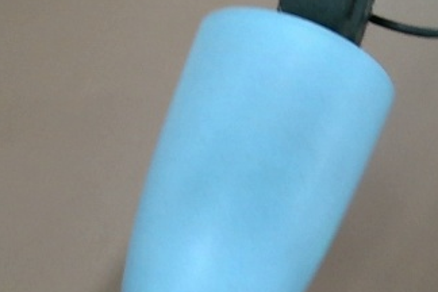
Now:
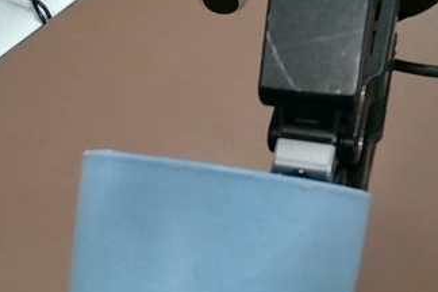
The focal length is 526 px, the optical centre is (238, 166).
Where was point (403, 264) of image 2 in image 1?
[368, 201]
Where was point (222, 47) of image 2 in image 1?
out of view
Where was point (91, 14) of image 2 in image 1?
out of view
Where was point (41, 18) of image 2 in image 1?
out of view
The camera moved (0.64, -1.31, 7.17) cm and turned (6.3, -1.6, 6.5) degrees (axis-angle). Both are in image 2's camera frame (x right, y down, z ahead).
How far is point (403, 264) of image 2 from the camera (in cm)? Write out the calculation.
In image 1: (368, 201)
Lens distortion: small
Without the rotation = (368, 201) rotated by (-6.3, 1.6, -6.5) degrees = (392, 244)
Shift in y = 244 - 264 = -20 px
Pixels from centre = 244 - 166 = 78 px
Depth = (focal length * move down - pixels from centre * move ahead) / shift = (526 * (-1.31) - 78 * 7.17) / (-20) = (-689.06 - 559.26) / (-20) = -1248.32 / (-20) = 62.4 cm
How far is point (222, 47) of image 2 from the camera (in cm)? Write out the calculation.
In image 1: out of view, so can't triangulate
Depth by eye ≈ 76.4 cm
